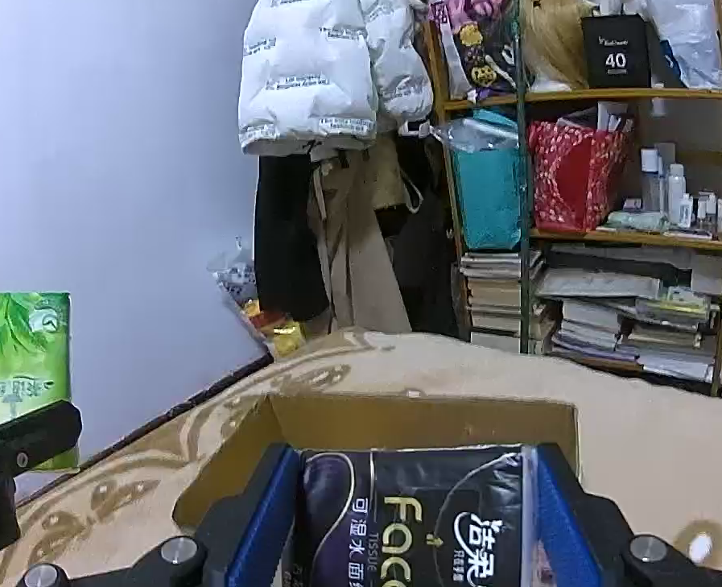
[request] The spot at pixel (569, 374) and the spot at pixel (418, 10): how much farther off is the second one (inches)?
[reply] 21.7 inches
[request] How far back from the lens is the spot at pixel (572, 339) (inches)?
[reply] 45.7 inches
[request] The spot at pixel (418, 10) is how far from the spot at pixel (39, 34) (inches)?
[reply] 38.9 inches
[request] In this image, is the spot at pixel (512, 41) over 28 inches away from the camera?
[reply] Yes
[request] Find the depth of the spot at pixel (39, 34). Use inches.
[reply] 38.0 inches
